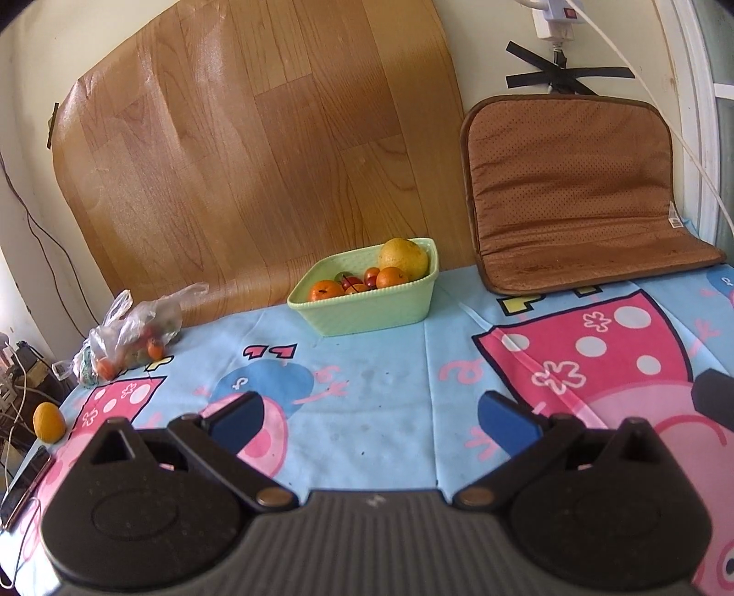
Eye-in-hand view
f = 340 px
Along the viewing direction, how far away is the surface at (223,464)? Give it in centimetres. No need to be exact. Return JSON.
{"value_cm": 7}
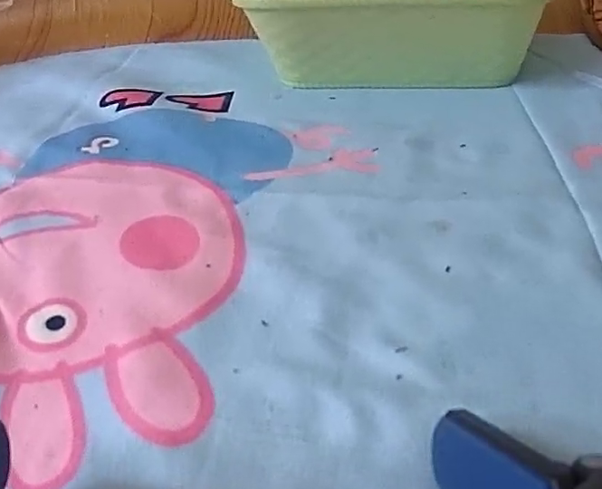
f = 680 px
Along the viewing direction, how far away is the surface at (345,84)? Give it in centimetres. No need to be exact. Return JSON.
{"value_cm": 35}
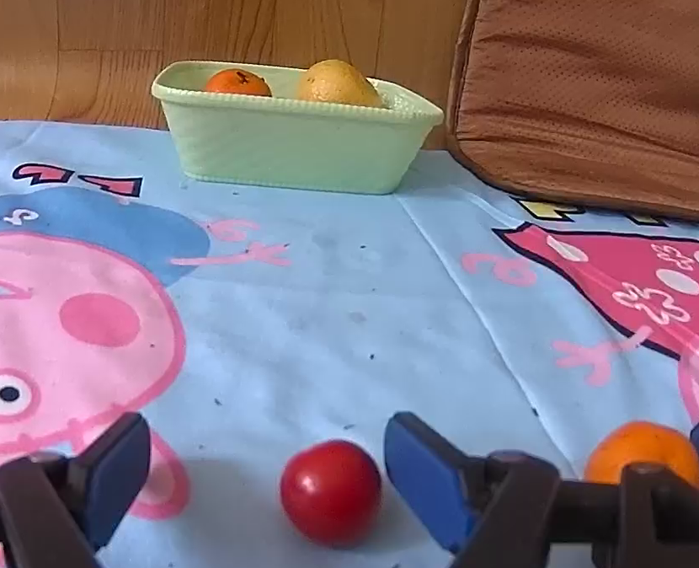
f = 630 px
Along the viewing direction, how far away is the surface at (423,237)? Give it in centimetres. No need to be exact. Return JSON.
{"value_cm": 32}
